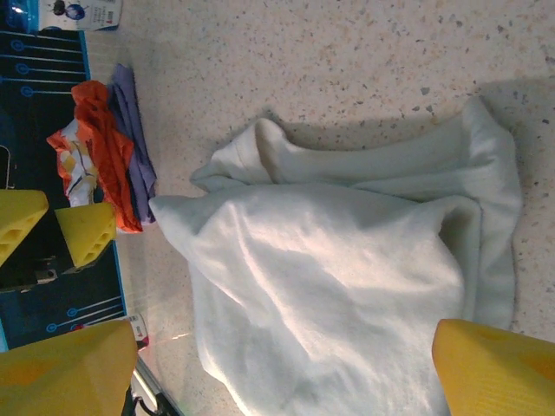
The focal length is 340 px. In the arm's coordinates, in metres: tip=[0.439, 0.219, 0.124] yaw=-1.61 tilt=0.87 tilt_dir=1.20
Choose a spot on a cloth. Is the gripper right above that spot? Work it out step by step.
Cloth: at (330, 259)
Going straight down, the gripper lands at: (416, 269)
Offset right in the picture ≈ -0.042 m
Offset up in the picture ≈ -0.006 m (as if seen from straight overhead; perspective puts the point's pixel above the landing spot)
Picture right, in the arm's axes = (cos(yaw), sin(yaw)) = (cos(-1.61), sin(-1.61)) = (-0.039, -0.999)
Picture up, in the arm's axes = (-sin(yaw), cos(yaw)) = (0.999, -0.039)
Move = offset right × picture right + offset up × picture up = -0.042 × (-0.039, -0.999) + (-0.006) × (0.999, -0.039) = (-0.004, 0.042) m
Goal = tip + move = (0.439, 0.219) + (-0.004, 0.042) = (0.435, 0.261) m
Distance to move = √((-0.004)² + 0.042²) = 0.042 m
Lined up (within 0.02 m)? 0.042 ≥ 0.02, so no
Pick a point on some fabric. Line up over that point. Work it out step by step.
Fabric: at (110, 149)
Going straight down, the gripper lands at: (416, 269)
Offset right in the picture ≈ -0.403 m
Offset up in the picture ≈ 0.043 m
Picture right, in the arm's axes = (cos(yaw), sin(yaw)) = (cos(-1.61), sin(-1.61)) = (-0.039, -0.999)
Picture up, in the arm's axes = (-sin(yaw), cos(yaw)) = (0.999, -0.039)
Move = offset right × picture right + offset up × picture up = -0.403 × (-0.039, -0.999) + 0.043 × (0.999, -0.039) = (0.059, 0.401) m
Goal = tip + move = (0.439, 0.219) + (0.059, 0.401) = (0.498, 0.620) m
Distance to move = √(0.059² + 0.401²) = 0.405 m
Lined up to begin with (within 0.02 m)? 0.405 ≥ 0.02, so no
